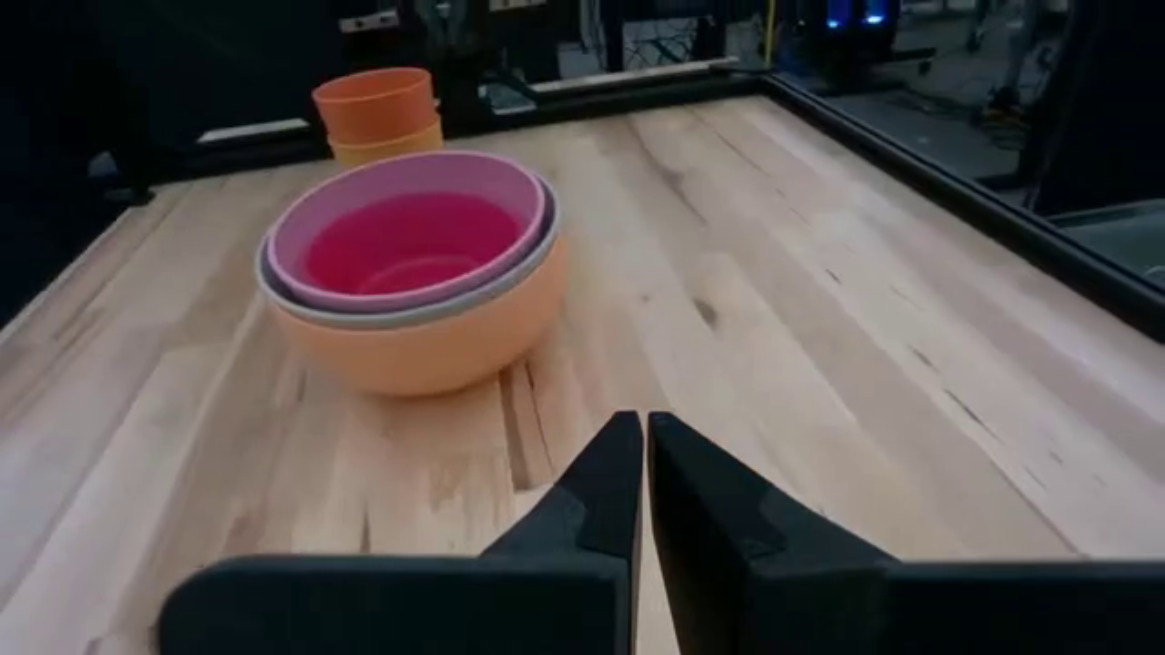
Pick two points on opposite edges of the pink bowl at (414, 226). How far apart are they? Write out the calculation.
Actual size ≈ 14.6 cm
Edge pixels: (268, 259), (543, 204)
Apparent size = √((543 − 268)² + (259 − 204)²) = 280 px
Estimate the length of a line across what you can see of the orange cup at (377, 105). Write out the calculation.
Actual size ≈ 7.3 cm
Edge pixels: (322, 117), (431, 95)
Apparent size = √((431 − 322)² + (117 − 95)²) = 111 px
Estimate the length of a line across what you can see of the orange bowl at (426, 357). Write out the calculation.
Actual size ≈ 13.5 cm
Edge pixels: (311, 356), (561, 301)
Apparent size = √((561 − 311)² + (356 − 301)²) = 256 px
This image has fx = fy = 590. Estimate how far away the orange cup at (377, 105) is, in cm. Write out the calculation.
Distance from the camera = focal length × actual size ÷ apparent size = 590 × 7.3 ÷ 111 = 38.8 cm
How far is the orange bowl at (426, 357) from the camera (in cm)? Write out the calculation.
Distance from the camera = focal length × actual size ÷ apparent size = 590 × 13.5 ÷ 256 = 31.1 cm
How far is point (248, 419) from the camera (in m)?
0.335
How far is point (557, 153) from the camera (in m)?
0.628
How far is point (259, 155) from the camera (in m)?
0.673
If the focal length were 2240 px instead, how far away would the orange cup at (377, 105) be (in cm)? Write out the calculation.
Distance from the camera = focal length × actual size ÷ apparent size = 2240 × 7.3 ÷ 111 = 147.3 cm
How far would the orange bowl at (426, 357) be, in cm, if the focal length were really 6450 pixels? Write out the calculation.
Distance from the camera = focal length × actual size ÷ apparent size = 6450 × 13.5 ÷ 256 = 340.1 cm
